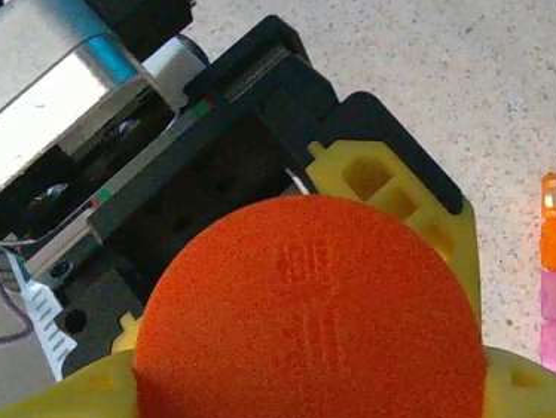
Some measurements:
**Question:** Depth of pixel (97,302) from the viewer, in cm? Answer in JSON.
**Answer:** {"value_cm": 14.7}

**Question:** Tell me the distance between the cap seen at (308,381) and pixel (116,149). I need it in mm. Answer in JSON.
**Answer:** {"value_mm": 64}

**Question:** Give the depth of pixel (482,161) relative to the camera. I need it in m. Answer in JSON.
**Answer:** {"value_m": 0.375}

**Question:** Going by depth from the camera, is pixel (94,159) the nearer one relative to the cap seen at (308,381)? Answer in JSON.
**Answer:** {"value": false}

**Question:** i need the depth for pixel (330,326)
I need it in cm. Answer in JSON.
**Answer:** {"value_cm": 8.0}

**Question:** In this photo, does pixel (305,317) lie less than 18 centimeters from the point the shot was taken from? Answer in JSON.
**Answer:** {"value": true}

